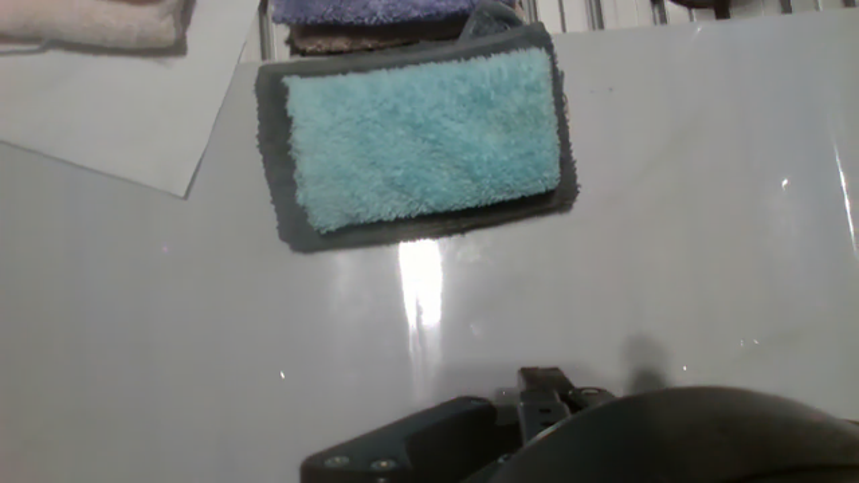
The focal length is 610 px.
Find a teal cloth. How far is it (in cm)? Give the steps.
Pixel: (424, 138)
Endpoints: (293, 155), (556, 125)
Span in pixels = √((556 - 293)² + (155 - 125)²) = 265 px
Physical span ≈ 14.4 cm
Depth = focal length × physical span / span in pixels = 610 × 14.4 / 265 = 33.1 cm
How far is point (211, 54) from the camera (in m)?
0.42
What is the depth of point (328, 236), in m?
0.38
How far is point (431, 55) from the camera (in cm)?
37.2
